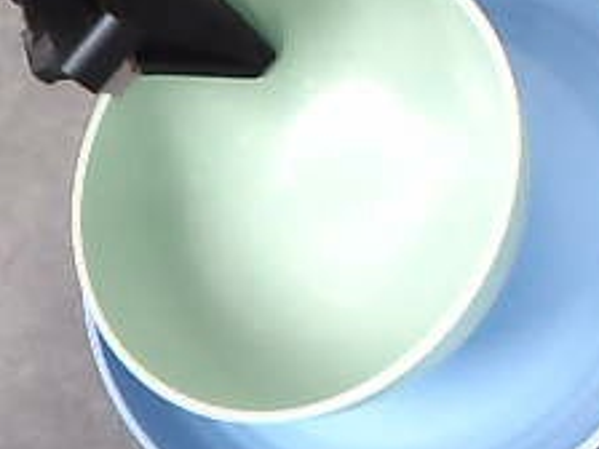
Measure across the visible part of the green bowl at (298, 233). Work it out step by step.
Actual span ~ 13.7 cm
Opposite edges: (132, 370), (480, 15)
Apparent span = sqrt((480 - 132)**2 + (370 - 15)**2) = 497 px
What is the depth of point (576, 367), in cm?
33.0
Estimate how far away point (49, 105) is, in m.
0.468
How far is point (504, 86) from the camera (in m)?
0.317
